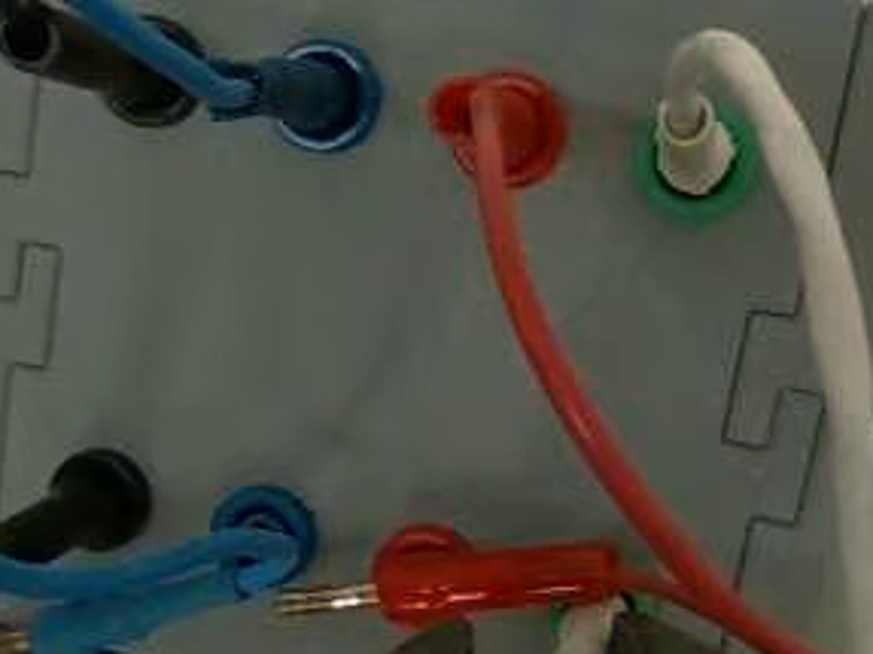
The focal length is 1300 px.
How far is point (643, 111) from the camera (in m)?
0.151
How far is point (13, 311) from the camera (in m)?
0.169
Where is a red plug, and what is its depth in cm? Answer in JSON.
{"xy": [436, 576], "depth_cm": 15.7}
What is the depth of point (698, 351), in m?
0.155
